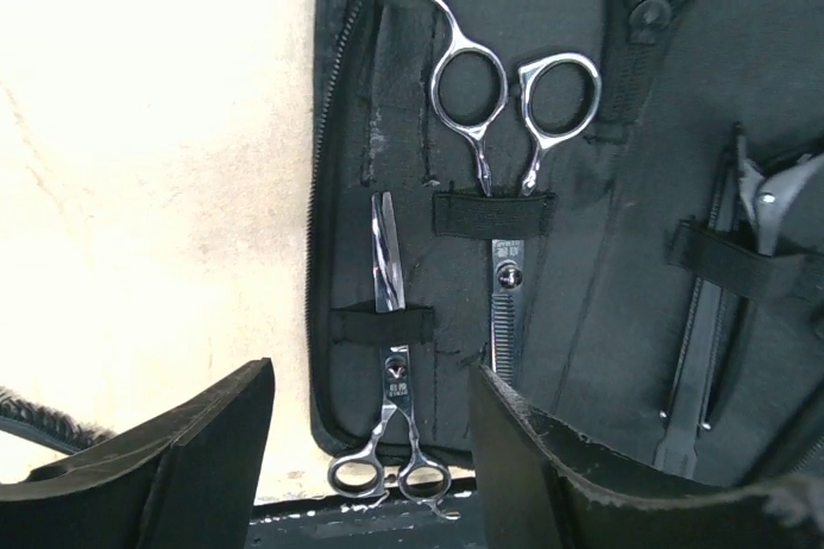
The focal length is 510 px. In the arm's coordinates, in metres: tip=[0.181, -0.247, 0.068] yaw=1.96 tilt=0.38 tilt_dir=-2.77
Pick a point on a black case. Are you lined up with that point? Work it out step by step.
Black case: pixel (774, 64)
Where the gripper would land: (372, 295)
Gap right in the picture ≈ 0.122 m
Gap up in the picture ≈ 0.083 m
Picture right, in the arm's axes = (cos(yaw), sin(yaw)) = (cos(1.96), sin(1.96)) = (-0.379, 0.925)
Picture up, in the arm's axes = (-sin(yaw), cos(yaw)) = (-0.925, -0.379)
Move = gap right · picture right + gap up · picture up = 0.122 · (-0.379, 0.925) + 0.083 · (-0.925, -0.379) = (-0.123, 0.081) m
New position = tip + move = (0.181, -0.247) + (-0.123, 0.081) = (0.058, -0.166) m
Distance to move = √((-0.123)² + 0.081²) = 0.147 m
Lined up (within 0.02 m)? 0.147 ≥ 0.02, so no
